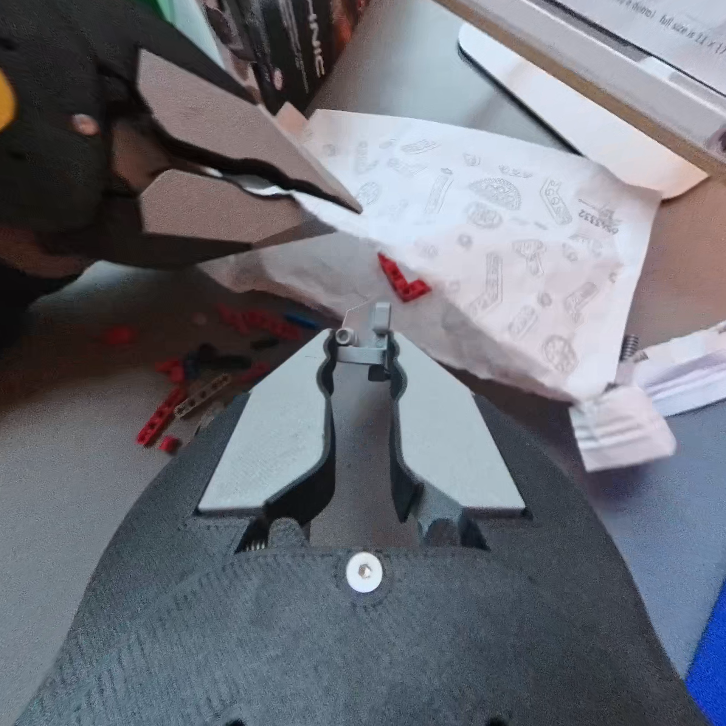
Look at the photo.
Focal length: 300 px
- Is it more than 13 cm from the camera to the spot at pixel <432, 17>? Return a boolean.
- True
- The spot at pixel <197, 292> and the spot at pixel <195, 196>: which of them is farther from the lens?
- The spot at pixel <197, 292>.
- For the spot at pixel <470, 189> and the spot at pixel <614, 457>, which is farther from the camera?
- The spot at pixel <470, 189>.
